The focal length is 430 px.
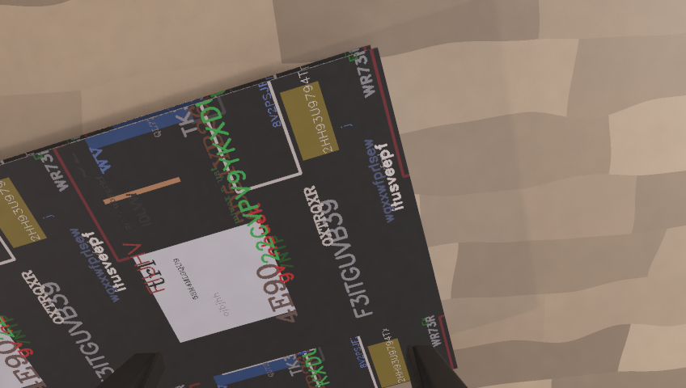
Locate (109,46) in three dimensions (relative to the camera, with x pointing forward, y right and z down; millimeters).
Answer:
(166, -91, -57)

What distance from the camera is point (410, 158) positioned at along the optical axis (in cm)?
19.0

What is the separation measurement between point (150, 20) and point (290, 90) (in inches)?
2.49

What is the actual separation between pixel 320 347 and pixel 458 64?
0.453 ft

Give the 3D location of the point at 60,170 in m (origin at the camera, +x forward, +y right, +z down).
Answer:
(0.159, -0.105, -0.009)

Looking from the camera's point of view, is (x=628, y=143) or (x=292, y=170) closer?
(x=292, y=170)

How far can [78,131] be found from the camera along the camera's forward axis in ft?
0.58

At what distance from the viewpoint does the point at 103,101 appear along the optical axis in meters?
0.17

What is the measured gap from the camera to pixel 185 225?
170 millimetres

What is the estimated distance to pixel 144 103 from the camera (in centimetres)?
17.4

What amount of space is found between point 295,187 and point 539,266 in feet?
0.44

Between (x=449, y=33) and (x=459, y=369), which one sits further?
(x=459, y=369)

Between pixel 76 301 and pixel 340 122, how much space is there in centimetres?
13.4

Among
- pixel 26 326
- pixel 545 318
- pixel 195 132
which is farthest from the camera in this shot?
pixel 545 318

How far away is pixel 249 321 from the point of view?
188 mm

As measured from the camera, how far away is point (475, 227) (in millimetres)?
204

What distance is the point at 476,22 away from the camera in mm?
170

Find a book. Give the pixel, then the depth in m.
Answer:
(223,242), 0.173 m
